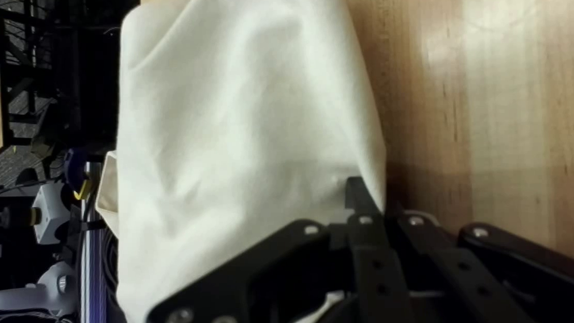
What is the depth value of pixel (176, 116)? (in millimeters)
~201 mm

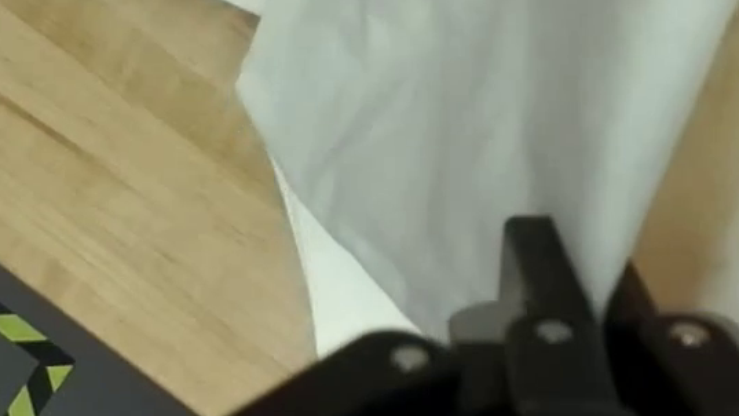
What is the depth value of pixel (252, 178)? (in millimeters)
~382 mm

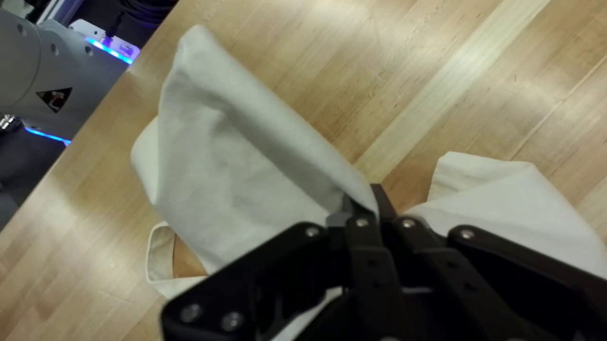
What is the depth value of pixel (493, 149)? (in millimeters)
~257 mm

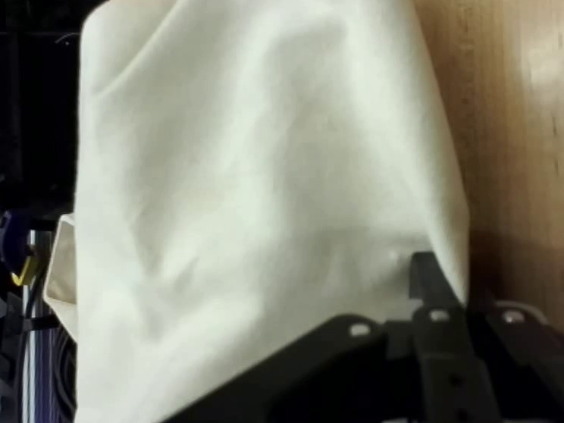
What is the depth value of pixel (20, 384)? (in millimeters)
~649 mm

